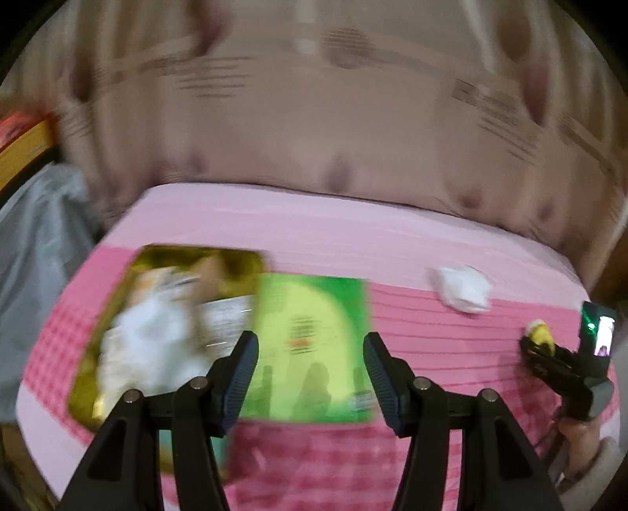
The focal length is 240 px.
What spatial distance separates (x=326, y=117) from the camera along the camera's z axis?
35.8cm

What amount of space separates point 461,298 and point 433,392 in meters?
0.259

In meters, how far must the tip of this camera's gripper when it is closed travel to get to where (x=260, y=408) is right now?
0.069

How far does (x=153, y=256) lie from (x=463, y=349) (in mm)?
413

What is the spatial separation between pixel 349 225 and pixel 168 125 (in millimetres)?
435

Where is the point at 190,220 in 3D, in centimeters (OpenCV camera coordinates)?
(-21.1, -8.9, 38.4)

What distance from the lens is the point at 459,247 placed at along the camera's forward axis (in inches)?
15.10

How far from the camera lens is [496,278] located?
0.337 m

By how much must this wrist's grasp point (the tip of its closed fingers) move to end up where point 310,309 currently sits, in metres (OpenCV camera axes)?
(0.001, -0.002, 0.069)

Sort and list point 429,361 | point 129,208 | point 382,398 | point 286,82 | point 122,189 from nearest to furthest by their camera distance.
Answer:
point 382,398
point 429,361
point 286,82
point 122,189
point 129,208

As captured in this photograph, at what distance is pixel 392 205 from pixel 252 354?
43.5 cm

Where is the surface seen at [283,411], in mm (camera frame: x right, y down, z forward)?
(-18, 94, 141)

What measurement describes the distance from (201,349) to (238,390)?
0.385 feet

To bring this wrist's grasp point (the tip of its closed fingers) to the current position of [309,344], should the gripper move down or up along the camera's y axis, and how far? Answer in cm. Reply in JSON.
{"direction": "down", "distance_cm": 2.1}

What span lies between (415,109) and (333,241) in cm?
27.8

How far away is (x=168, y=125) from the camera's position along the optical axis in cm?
38.0

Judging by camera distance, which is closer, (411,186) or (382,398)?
(382,398)

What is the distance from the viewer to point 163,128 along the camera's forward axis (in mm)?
385

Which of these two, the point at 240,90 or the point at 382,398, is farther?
the point at 240,90

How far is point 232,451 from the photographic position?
16.0 cm

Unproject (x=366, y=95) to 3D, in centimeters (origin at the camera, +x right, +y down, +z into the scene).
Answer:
(9.4, -29.2, 31.9)

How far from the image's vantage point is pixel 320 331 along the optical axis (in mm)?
185

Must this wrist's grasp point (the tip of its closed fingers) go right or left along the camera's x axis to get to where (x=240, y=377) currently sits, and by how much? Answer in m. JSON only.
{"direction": "left", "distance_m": 0.027}

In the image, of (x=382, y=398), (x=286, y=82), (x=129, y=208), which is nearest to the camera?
(x=382, y=398)

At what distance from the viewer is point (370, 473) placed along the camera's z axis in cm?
15.3

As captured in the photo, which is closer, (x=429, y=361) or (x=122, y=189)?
(x=429, y=361)

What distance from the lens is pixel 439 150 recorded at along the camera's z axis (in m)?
0.359
